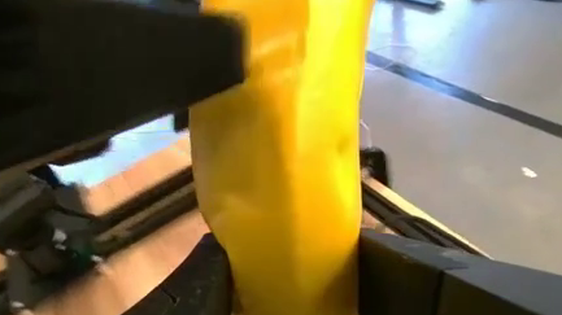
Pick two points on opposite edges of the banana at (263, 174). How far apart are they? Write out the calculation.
Actual span ≈ 3.8 cm
Edges: (195, 172), (359, 177)
Span in pixels = sqrt((359 - 195)^2 + (177 - 172)^2) = 164 px
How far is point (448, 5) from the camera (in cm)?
289.0
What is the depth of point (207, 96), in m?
0.083
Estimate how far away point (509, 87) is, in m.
2.032
